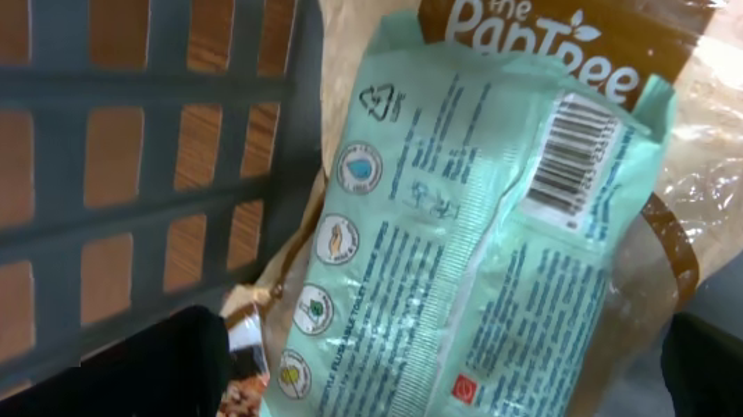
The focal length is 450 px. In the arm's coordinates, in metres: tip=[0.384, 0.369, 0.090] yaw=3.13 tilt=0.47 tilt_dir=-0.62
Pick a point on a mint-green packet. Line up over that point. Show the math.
Mint-green packet: at (465, 256)
Going straight down, the gripper lands at: (452, 310)
Error right in the image: about 0.002 m
Error up in the image: about 0.013 m
Image right, in the arm's axes = (cos(yaw), sin(yaw)) = (cos(3.13), sin(3.13)) = (-1.000, 0.012)
Image up, in the arm's axes = (-sin(yaw), cos(yaw)) = (-0.012, -1.000)
Move = error right * image right + error up * image up = 0.002 * (-1.000, 0.012) + 0.013 * (-0.012, -1.000) = (-0.002, -0.013) m
New position = tip + move = (0.384, 0.369) + (-0.002, -0.013) = (0.382, 0.356) m
Distance to move = sqrt((-0.002)^2 + (-0.013)^2) = 0.013 m
Lined up before the move (within 0.02 m)? 0.013 < 0.02, so yes
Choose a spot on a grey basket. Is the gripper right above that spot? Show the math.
Grey basket: at (131, 99)
Going straight down, the gripper lands at: (452, 310)
Error right in the image: about -0.079 m
Error up in the image: about 0.047 m
Image right, in the arm's axes = (cos(yaw), sin(yaw)) = (cos(3.13), sin(3.13)) = (-1.000, 0.012)
Image up, in the arm's axes = (-sin(yaw), cos(yaw)) = (-0.012, -1.000)
Move = error right * image right + error up * image up = -0.079 * (-1.000, 0.012) + 0.047 * (-0.012, -1.000) = (0.078, -0.048) m
New position = tip + move = (0.384, 0.369) + (0.078, -0.048) = (0.462, 0.321) m
Distance to move = sqrt(0.078^2 + (-0.048)^2) = 0.092 m
Lined up (within 0.02 m)? 0.092 >= 0.02, so no
